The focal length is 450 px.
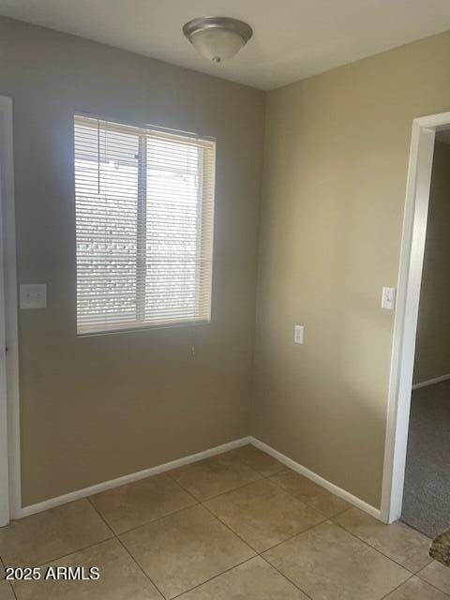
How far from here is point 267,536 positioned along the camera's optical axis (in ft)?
7.86

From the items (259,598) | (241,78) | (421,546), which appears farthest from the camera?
(241,78)

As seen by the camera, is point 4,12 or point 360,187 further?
point 360,187

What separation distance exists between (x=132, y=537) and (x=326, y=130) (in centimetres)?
253

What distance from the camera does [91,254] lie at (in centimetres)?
253

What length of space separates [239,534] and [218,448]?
909mm

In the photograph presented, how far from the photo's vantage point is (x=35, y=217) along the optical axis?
2.32 meters

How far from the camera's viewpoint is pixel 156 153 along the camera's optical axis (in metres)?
2.71

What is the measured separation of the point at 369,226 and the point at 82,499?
7.49 feet

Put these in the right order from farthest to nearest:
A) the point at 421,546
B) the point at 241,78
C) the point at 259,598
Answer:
1. the point at 241,78
2. the point at 421,546
3. the point at 259,598

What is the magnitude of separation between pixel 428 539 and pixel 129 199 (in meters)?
2.48

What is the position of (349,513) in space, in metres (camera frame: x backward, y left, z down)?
(-2.62, -0.72, 1.23)

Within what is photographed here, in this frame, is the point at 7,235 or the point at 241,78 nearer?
the point at 7,235

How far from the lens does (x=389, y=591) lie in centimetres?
204

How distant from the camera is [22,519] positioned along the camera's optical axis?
2.45m

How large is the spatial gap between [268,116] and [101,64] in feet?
3.84

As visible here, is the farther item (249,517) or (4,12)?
(249,517)

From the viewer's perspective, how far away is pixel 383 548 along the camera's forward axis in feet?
7.62

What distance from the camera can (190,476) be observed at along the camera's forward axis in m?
2.97

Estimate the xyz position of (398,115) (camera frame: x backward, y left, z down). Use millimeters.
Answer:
(-2350, -901, -954)

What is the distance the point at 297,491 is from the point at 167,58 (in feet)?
8.86

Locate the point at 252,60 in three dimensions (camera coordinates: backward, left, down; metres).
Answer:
(-2.55, -0.16, -1.34)

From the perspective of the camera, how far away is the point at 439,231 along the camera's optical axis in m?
4.71
